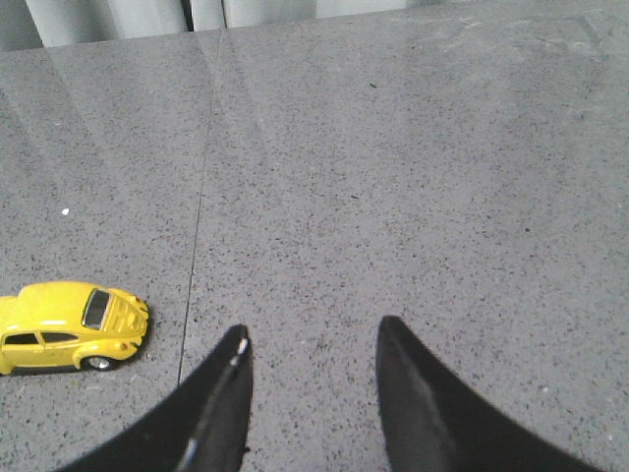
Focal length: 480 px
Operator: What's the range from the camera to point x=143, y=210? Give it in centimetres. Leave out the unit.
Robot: 38.6
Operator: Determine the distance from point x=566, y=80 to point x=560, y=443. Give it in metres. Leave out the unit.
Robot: 0.369
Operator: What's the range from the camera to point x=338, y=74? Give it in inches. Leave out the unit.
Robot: 20.6
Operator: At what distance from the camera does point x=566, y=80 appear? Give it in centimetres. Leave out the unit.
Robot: 47.9
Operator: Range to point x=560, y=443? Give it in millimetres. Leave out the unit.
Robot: 238
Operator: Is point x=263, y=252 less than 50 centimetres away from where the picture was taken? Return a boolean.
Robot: true
